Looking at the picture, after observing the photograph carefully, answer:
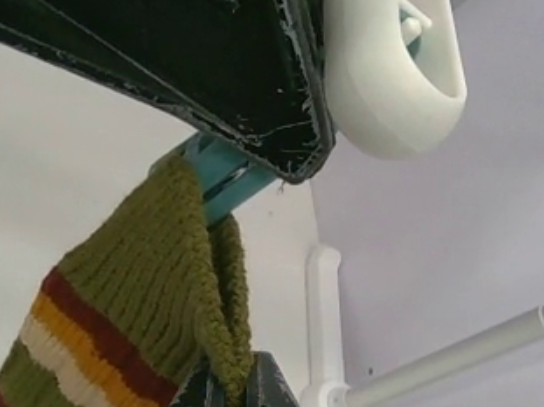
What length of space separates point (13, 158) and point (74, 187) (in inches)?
2.22

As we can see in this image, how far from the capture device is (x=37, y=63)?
64.2 centimetres

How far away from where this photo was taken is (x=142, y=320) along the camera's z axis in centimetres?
14.9

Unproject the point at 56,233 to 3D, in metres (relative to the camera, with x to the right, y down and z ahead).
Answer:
(-0.178, 0.025, 0.562)

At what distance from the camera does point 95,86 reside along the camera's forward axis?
26.68 inches

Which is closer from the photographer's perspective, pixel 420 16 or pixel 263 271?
pixel 420 16

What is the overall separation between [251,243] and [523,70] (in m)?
0.307

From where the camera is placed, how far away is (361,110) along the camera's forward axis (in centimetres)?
11.8

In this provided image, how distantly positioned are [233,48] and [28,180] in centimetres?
48.7

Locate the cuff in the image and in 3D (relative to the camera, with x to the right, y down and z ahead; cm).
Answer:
[135, 311], at (-3.0, 2.4, 15.0)

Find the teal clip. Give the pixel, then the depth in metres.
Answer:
(223, 179), 0.140 metres

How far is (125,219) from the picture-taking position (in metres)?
0.148

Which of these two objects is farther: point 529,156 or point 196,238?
point 529,156

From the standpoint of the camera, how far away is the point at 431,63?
0.125 m

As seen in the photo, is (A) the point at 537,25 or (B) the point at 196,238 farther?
(A) the point at 537,25

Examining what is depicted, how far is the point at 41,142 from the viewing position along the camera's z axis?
60.0 centimetres

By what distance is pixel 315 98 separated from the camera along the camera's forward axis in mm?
127

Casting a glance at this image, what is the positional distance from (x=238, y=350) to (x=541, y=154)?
0.537 m

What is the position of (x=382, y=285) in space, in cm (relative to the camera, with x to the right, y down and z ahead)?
(11.3, 8.5, 70.4)
